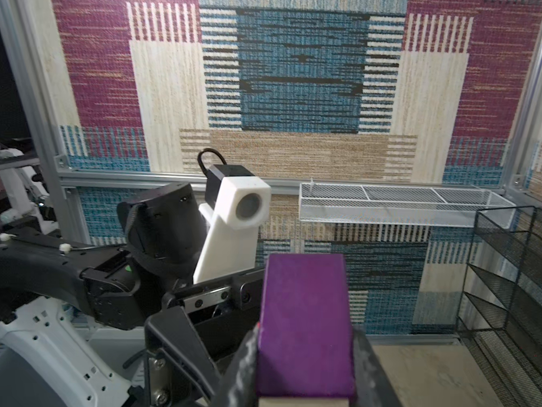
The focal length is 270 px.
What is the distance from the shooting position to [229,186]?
192mm

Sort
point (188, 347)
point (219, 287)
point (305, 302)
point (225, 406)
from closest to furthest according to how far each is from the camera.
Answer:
point (225, 406)
point (305, 302)
point (188, 347)
point (219, 287)

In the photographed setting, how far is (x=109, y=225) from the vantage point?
715 mm

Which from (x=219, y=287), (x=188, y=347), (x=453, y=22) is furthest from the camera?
(x=453, y=22)

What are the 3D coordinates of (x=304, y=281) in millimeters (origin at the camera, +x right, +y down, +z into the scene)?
(12, 25, 94)

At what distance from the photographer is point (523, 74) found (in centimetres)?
49.6

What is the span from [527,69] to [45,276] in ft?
2.802

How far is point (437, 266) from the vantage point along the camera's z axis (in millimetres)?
678

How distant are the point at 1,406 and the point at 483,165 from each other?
1122mm

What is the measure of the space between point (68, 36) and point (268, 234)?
0.545 metres

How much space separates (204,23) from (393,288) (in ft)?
2.394

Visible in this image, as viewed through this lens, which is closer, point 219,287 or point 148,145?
point 219,287

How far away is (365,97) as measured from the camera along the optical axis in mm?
545

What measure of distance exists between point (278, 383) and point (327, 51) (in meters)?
0.562

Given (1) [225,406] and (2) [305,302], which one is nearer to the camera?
(1) [225,406]

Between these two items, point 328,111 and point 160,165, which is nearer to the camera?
point 328,111

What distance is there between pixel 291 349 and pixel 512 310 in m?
0.762

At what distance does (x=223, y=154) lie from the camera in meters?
0.620

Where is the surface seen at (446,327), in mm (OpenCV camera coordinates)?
(515, 339, 749)

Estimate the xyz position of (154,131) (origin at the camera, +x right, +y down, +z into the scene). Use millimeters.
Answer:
(-244, -146, 616)

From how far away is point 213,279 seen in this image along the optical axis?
0.731 ft

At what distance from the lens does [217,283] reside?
0.726 feet

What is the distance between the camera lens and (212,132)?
605 mm
